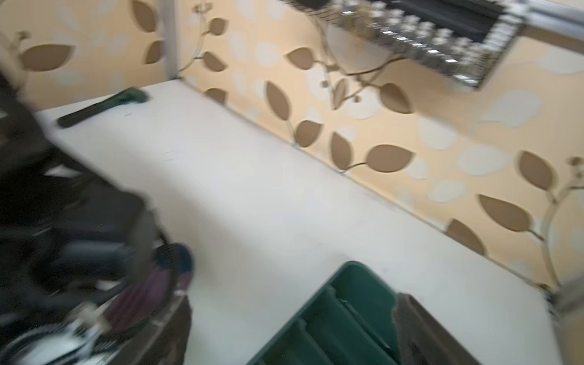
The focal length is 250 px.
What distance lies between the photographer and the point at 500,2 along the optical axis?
0.961 ft

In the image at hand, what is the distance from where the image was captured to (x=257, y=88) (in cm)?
70.6

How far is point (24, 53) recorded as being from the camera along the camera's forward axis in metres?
0.583

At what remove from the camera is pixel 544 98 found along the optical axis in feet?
1.413

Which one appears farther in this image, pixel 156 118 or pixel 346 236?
pixel 156 118

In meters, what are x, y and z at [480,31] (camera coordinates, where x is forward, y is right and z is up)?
(0.312, 0.237, 0.180)

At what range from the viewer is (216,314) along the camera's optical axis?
0.363m

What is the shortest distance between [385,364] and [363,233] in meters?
0.249

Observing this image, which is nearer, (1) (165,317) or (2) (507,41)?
(1) (165,317)

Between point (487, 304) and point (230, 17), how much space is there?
82.8 centimetres

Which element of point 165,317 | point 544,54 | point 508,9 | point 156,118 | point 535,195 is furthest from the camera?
point 156,118

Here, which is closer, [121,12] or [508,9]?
[508,9]

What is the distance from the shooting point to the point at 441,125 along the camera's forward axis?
0.524m

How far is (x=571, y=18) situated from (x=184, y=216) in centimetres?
67.1

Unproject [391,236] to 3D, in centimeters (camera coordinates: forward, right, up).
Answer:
(54.7, 21.1, -10.4)

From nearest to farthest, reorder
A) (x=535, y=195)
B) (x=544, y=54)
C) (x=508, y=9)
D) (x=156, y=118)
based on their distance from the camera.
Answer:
(x=508, y=9) < (x=544, y=54) < (x=535, y=195) < (x=156, y=118)

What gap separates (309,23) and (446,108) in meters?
0.341

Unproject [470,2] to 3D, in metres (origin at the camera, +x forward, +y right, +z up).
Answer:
(0.305, 0.222, 0.211)

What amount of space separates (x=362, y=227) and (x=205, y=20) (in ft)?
2.197

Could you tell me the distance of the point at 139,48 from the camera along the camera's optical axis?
795 millimetres

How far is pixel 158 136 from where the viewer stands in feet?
1.986

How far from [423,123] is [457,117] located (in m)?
0.061

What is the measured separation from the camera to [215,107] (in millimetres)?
759
